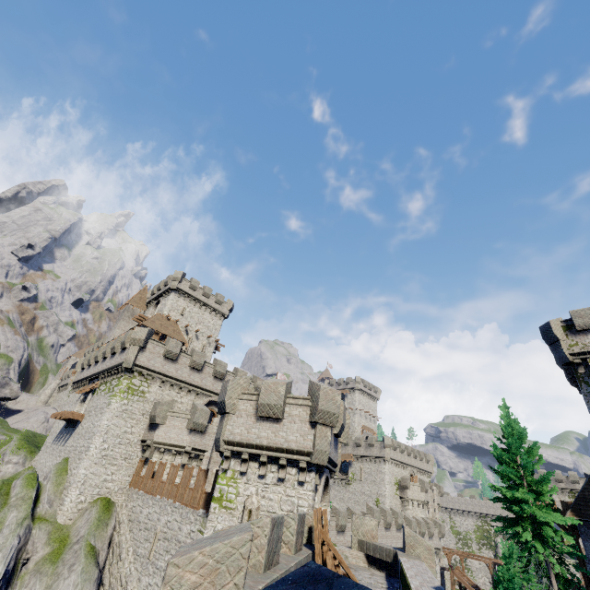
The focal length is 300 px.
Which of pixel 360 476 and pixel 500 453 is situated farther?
pixel 360 476

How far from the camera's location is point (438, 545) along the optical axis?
45.7m

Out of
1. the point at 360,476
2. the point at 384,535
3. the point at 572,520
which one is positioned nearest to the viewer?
the point at 572,520

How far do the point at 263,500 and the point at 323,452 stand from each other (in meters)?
3.55

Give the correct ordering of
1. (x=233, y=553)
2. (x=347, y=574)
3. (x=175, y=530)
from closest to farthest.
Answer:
1. (x=233, y=553)
2. (x=347, y=574)
3. (x=175, y=530)

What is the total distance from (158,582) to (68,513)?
999cm

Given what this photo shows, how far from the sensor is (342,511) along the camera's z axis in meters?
32.3

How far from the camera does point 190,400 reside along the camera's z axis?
30812 mm

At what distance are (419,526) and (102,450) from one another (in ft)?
145

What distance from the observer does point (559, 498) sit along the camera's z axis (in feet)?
199

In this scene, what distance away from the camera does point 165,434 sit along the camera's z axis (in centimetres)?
2542

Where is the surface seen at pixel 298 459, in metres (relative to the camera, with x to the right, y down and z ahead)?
(0.16, 7.91, 14.17)

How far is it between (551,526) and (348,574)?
18.7 meters

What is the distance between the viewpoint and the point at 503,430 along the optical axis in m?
24.0

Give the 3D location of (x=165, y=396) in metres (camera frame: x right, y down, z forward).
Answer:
(-12.79, 10.06, 29.12)

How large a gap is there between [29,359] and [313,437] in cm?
9403

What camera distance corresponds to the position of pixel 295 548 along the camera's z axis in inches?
364

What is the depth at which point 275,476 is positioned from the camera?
1437 cm

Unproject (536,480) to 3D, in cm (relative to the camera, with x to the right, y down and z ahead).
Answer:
(1785, 1375, 2184)

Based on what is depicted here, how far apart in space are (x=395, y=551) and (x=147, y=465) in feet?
66.8

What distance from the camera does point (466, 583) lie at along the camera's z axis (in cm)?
4719

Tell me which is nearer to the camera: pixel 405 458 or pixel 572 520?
pixel 572 520

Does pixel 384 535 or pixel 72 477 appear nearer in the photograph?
pixel 72 477
